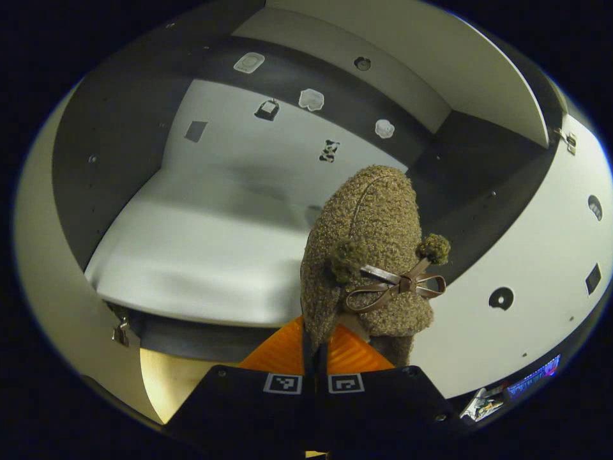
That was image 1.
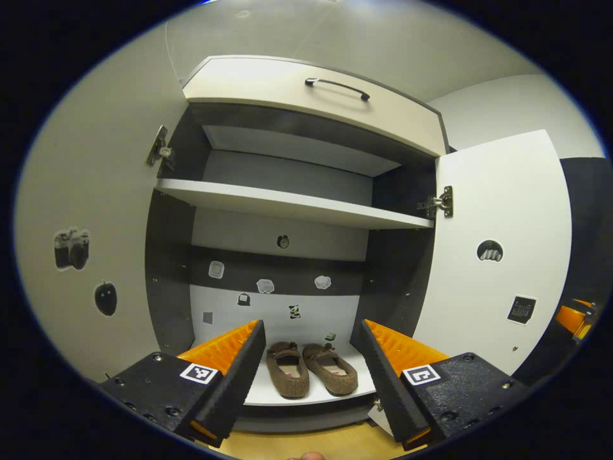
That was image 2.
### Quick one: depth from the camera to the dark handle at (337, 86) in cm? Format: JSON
{"value_cm": 26.8}

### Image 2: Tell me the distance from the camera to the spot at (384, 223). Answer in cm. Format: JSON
{"value_cm": 37.8}

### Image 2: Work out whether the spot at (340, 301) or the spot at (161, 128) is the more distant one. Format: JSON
{"value": "spot at (340, 301)"}

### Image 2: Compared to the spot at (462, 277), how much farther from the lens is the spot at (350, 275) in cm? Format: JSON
{"value_cm": 28.9}

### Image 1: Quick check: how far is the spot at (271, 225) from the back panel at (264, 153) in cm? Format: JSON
{"value_cm": 14.8}

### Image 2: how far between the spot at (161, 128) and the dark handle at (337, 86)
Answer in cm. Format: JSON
{"value_cm": 28.4}

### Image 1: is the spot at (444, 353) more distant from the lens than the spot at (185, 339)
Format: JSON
{"value": false}

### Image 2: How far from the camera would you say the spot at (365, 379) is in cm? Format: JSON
{"value_cm": 35.0}

